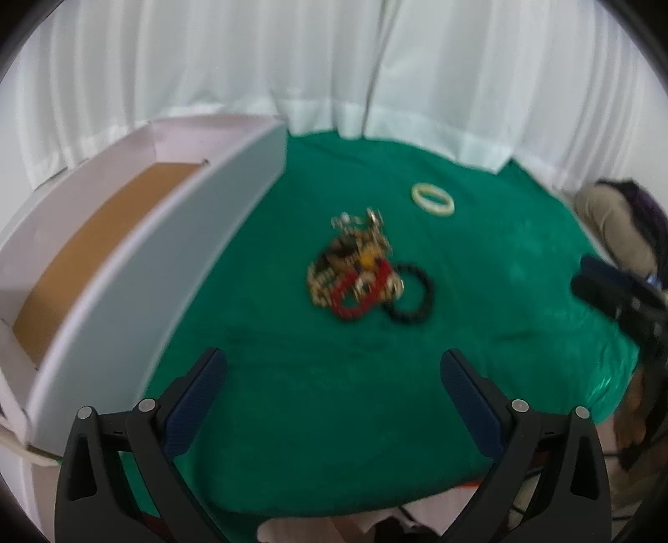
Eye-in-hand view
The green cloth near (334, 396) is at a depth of 6.5 inches.
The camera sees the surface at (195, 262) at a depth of 8.5 inches.
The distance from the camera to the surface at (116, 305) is 4.7 inches.
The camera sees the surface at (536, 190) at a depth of 22.7 inches.
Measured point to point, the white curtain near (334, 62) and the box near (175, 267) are 23.1 inches apart.
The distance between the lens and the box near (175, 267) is 7.2 inches.
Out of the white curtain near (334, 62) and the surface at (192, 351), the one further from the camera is the white curtain near (334, 62).
